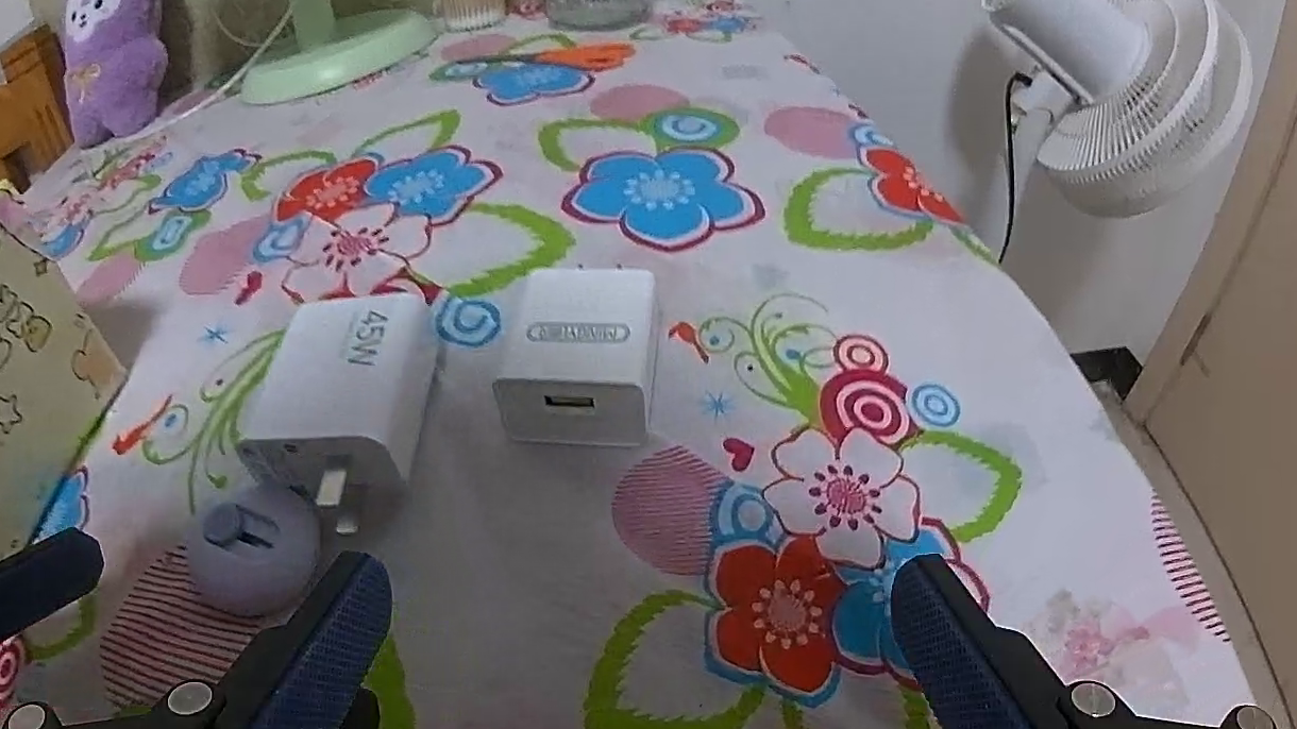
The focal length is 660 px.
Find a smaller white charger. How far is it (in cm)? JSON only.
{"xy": [576, 377], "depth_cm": 15.9}
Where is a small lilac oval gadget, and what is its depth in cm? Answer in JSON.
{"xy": [251, 545], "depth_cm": 14.3}
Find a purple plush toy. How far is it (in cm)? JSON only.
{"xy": [115, 66], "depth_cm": 39.8}
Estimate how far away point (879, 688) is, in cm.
12.2
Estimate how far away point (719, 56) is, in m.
0.387
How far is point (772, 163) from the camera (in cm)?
27.9
